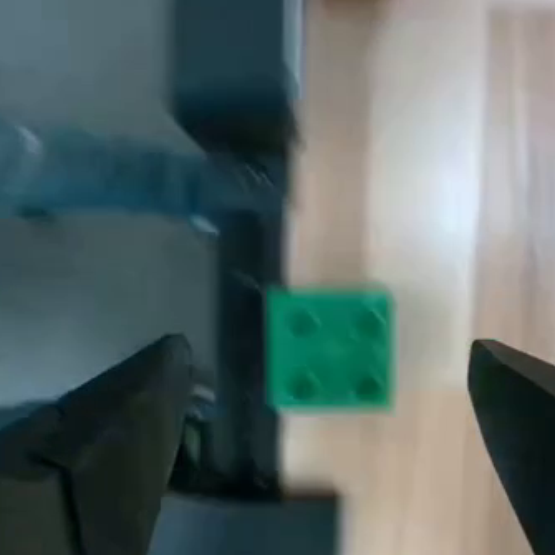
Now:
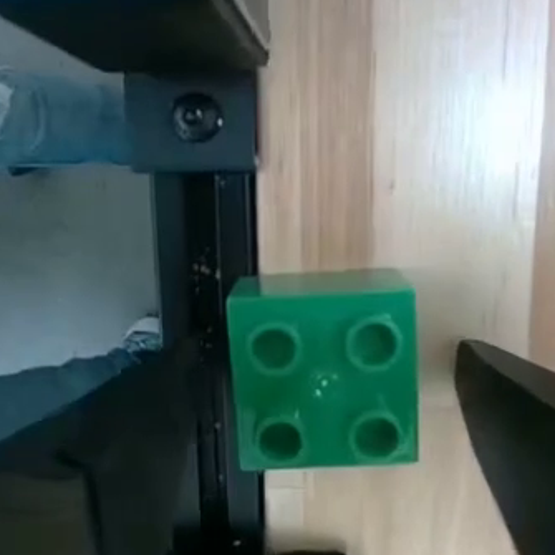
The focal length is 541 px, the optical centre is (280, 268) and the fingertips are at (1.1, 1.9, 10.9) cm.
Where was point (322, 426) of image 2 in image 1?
[330, 379]
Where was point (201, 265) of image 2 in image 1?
[246, 273]
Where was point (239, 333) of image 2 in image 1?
[277, 314]
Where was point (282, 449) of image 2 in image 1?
[303, 393]
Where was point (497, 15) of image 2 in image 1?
[451, 117]
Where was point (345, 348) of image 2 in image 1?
[348, 327]
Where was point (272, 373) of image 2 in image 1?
[298, 340]
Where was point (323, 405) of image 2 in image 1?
[332, 364]
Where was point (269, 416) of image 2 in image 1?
[294, 370]
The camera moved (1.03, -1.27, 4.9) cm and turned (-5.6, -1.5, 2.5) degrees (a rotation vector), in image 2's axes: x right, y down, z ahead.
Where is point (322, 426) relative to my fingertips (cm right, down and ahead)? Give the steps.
Same point in image 1: (330, 379)
Lens distortion: small
Corrected for the turn = (330, 379) rotated by (5.6, 1.5, -2.5) degrees = (347, 323)
Parallax in y = 323 − 426 = -103 px
Pixels from centre = 323 − 268 = 55 px
Depth = (focal length × move down − pixels from centre × move ahead) / parallax = (541 × (-1.27) − 55 × 4.9) / (-103) = (-687.07 − 269.5) / (-103) = -956.57 / (-103) = 9.3 cm
Right of the camera = (x − centre x) × depth / focal length = (322 − 280) × 9.3 / 541 = 0.7 cm
Down from the camera = (y − centre y) × depth / focal length = (426 − 268) × 9.3 / 541 = 2.7 cm
From the fingertips = (right, down, depth) − fingertips = (0.7, 2.7, 9.3) − (1.1, 1.9, 10.9) = (-0.4, 0.8, -1.6) cm
Between the fingers? yes
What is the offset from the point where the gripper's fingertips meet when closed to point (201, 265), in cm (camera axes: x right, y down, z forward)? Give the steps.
Same point in image 1: (246, 273)
Lens distortion: small
Corrected for the turn = (246, 273) rotated by (5.6, 1.5, -2.5) degrees = (259, 221)
Parallax in x = 259 − 201 = 58 px
Pixels from centre = 259 − 280 = -21 px
Depth = (focal length × move right − pixels from centre × move ahead) / parallax = (541 × 1.03 − (-21) × 4.9) / 58 = (557.23 − (-102.9)) / 58 = 660.13 / 58 = 11.4 cm
Right of the camera = (x − centre x) × depth / focal length = (201 − 280) × 11.4 / 541 = -1.7 cm
Down from the camera = (y − centre y) × depth / focal length = (265 − 268) × 11.4 / 541 = -0.1 cm
From the fingertips = (right, down, depth) − fingertips = (-1.7, -0.1, 11.4) − (1.1, 1.9, 10.9) = (-2.8, -2.0, 0.5) cm
Between the fingers? maybe
